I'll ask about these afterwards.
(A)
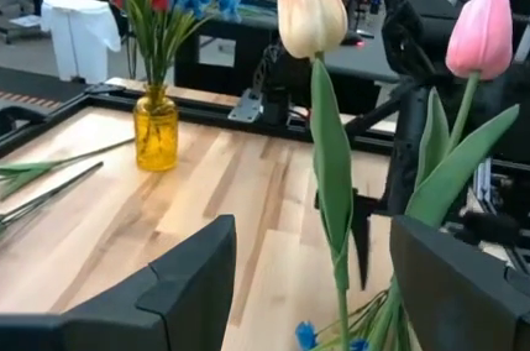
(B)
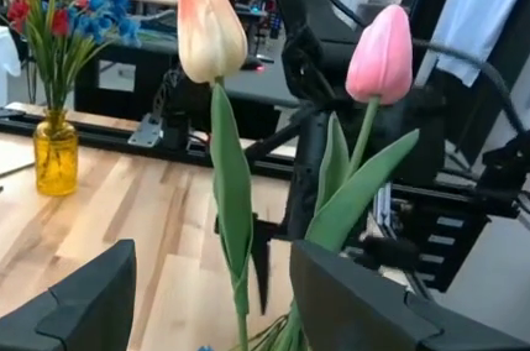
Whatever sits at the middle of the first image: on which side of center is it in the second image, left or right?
Left.
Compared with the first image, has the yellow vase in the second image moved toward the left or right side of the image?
Left.
